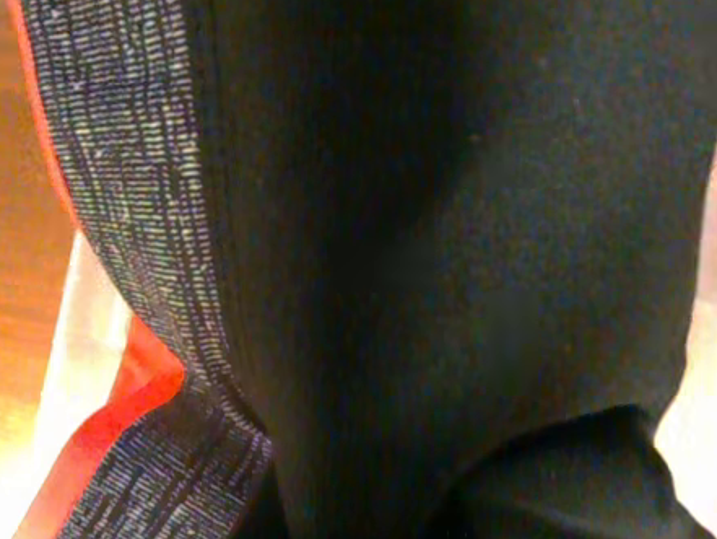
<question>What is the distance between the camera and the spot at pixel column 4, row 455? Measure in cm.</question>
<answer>approx. 50.3 cm</answer>
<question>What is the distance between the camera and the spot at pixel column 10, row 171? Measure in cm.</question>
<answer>approx. 55.3 cm</answer>
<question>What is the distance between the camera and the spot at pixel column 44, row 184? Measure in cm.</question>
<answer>approx. 53.8 cm</answer>
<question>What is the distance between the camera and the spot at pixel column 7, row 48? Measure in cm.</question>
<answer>approx. 58.1 cm</answer>
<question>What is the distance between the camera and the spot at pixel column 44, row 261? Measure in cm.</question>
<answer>approx. 52.4 cm</answer>
